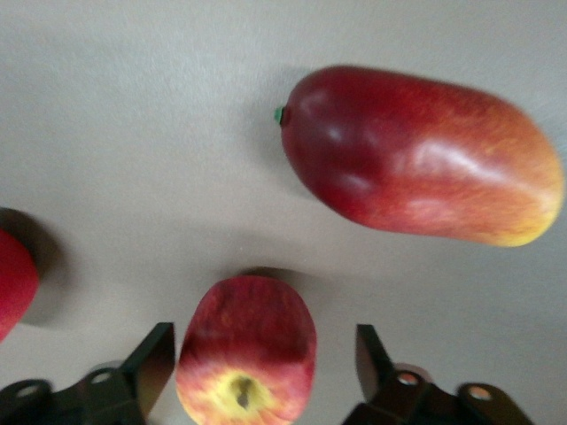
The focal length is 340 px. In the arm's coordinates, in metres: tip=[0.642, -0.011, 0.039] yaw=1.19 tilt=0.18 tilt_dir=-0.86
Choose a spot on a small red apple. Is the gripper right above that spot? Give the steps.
Small red apple: pixel (19, 274)
Going straight down, the gripper lands at: (264, 346)
Error right in the picture ≈ -0.135 m
Error up in the picture ≈ 0.029 m
Picture right, in the arm's axes = (cos(yaw), sin(yaw)) = (cos(1.19), sin(1.19)) = (0.372, 0.928)
Picture up, in the arm's axes = (-sin(yaw), cos(yaw)) = (-0.928, 0.372)
Move = error right · picture right + error up · picture up = -0.135 · (0.372, 0.928) + 0.029 · (-0.928, 0.372) = (-0.077, -0.114) m
Target = tip + move = (0.642, -0.011) + (-0.077, -0.114) = (0.565, -0.125) m
Length of the move = √((-0.077)² + (-0.114)²) = 0.138 m
Lined up (within 0.02 m)? 0.138 ≥ 0.02, so no
